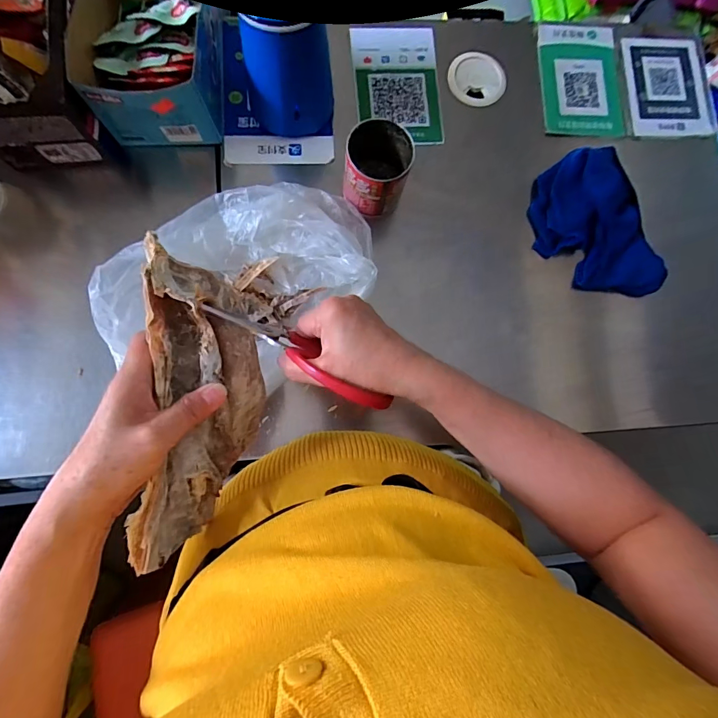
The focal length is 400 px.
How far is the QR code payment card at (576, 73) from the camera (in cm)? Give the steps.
Edges: (574, 24), (585, 136)
Real size: about 13.8 cm
Size in the image = sqrt((585 - 574)^2 + (136 - 24)^2) = 113 px
Distance = focal length * real size / size in the image = 400 * 13.8 / 113 = 48.8 cm
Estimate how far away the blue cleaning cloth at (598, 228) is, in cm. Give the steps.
Edges: (575, 149), (634, 297)
Real size: about 17.8 cm
Size in the image = sqrt((634 - 575)^2 + (297 - 149)^2) = 159 px
Distance = focal length * real size / size in the image = 400 * 17.8 / 159 = 44.8 cm
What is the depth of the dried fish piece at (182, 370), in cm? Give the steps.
Edges: (158, 240), (136, 575)
Real size: about 24.8 cm
Size in the image = sqrt((158 - 136)^2 + (575 - 240)^2) = 336 px
Distance = focal length * real size / size in the image = 400 * 24.8 / 336 = 29.5 cm
